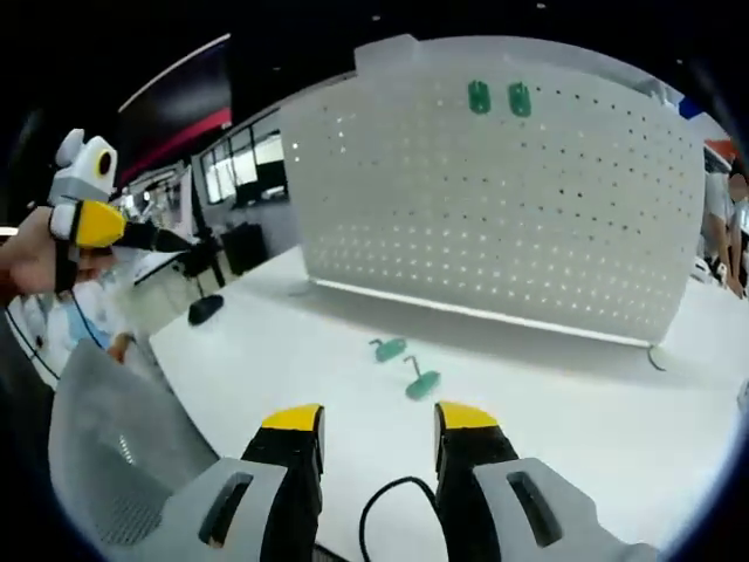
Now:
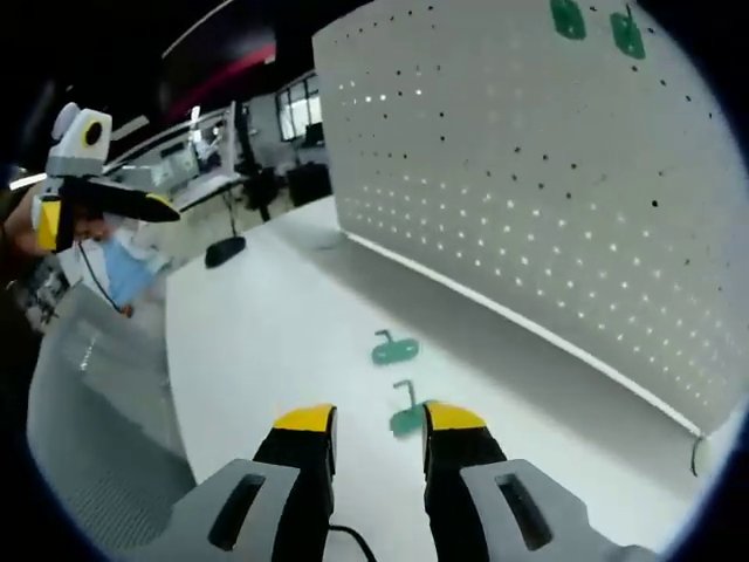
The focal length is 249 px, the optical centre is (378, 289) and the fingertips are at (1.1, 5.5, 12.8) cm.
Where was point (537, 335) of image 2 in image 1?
[512, 323]
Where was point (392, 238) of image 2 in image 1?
[359, 276]
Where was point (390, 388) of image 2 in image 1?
[396, 369]
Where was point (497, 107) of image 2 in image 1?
[433, 170]
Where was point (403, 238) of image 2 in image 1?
[368, 274]
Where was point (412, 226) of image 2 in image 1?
[375, 263]
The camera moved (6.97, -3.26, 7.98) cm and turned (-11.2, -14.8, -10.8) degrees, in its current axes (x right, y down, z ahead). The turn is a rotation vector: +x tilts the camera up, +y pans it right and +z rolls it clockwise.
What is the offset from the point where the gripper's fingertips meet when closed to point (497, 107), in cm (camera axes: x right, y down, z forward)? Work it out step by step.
Same point in image 1: (433, 170)
Lens distortion: too large to triangulate
Depth ~ 14.8 cm
Right of the camera ~ 10.0 cm
Down from the camera ~ -15.3 cm
Offset = (right, down, depth) - fingertips = (10.0, -15.3, 14.8) - (1.1, 5.5, 12.8) = (8.9, -20.8, 2.0) cm
Between the fingers? no
